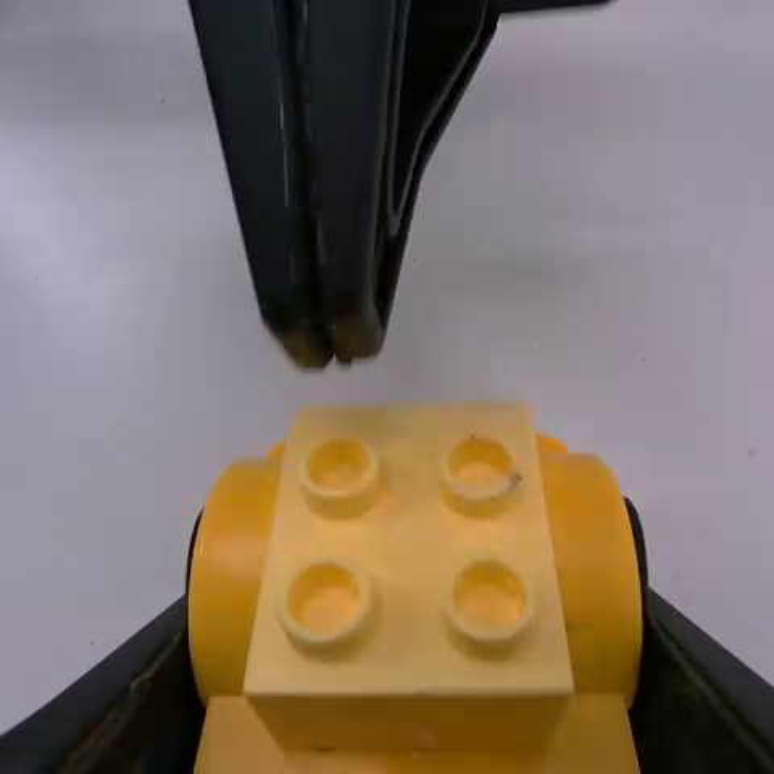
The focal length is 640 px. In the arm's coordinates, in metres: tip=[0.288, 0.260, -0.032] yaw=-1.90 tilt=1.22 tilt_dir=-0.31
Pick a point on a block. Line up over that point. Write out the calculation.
Block: at (407, 632)
Going straight down, the gripper lands at: (419, 626)
Gap right in the image ≈ -0.001 m
Gap up in the image ≈ -0.013 m
Image right, in the arm's axes = (cos(yaw), sin(yaw)) = (cos(-1.90), sin(-1.90)) = (-0.323, -0.946)
Image up, in the arm's axes = (-sin(yaw), cos(yaw)) = (0.946, -0.323)
Move = gap right × image right + gap up × image up = -0.001 × (-0.323, -0.946) + (-0.013) × (0.946, -0.323) = (-0.012, 0.005) m
Target = tip + move = (0.288, 0.260) + (-0.012, 0.005) = (0.276, 0.265) m
Distance to move = √((-0.012)² + 0.005²) = 0.013 m
Already lined up (within 0.02 m)? 0.013 < 0.02, so yes
